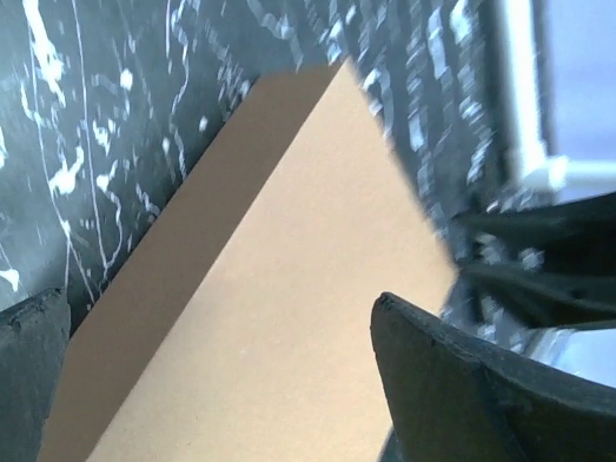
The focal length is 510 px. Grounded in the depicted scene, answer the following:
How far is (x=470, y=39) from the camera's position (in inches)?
19.87

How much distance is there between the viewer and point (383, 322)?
0.141m

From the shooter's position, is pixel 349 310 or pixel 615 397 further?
pixel 349 310

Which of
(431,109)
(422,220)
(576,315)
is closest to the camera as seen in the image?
(422,220)

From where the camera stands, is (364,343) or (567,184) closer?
(364,343)

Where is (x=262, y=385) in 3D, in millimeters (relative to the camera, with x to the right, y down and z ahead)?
(-21, 68, 222)

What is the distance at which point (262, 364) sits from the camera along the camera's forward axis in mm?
222

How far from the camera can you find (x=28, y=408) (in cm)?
10.8

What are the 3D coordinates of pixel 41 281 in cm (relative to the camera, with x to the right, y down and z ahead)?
(-11.3, 2.1, 20.2)

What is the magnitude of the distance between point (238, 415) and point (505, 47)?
1.560 feet

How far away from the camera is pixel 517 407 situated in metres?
0.080

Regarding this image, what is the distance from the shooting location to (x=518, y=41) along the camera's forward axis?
537mm

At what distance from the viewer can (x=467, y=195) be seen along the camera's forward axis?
52.4 cm

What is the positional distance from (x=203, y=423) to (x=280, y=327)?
2.16 inches

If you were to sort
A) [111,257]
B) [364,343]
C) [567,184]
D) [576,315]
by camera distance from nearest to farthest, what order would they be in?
[111,257]
[364,343]
[576,315]
[567,184]

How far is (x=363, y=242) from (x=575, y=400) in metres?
0.203

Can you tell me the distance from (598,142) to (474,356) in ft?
2.405

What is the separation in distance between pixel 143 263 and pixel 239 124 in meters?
0.090

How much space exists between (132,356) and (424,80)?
35.0 cm

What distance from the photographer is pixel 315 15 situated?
328mm

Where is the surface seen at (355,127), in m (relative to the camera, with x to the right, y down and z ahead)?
(0.023, -0.052, 0.266)

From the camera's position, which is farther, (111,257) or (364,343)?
(364,343)

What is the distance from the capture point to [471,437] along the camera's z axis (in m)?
0.093
